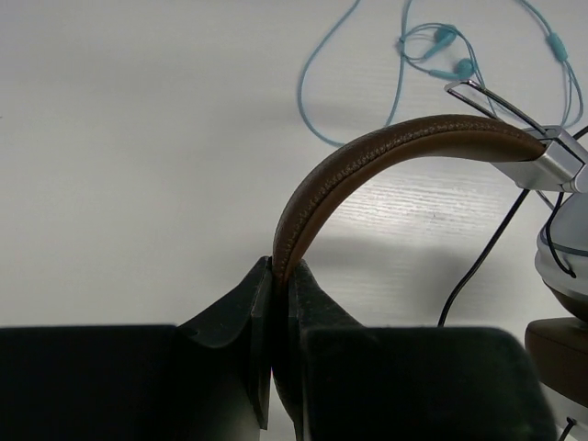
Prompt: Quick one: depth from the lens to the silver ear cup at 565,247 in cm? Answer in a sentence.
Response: Its depth is about 15.7 centimeters.

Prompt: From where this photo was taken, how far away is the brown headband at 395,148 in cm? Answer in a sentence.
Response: I'd estimate 11.9 centimeters.

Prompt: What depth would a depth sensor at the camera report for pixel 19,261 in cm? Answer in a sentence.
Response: The depth is 26.5 centimeters.

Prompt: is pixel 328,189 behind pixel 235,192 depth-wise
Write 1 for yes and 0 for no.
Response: 0

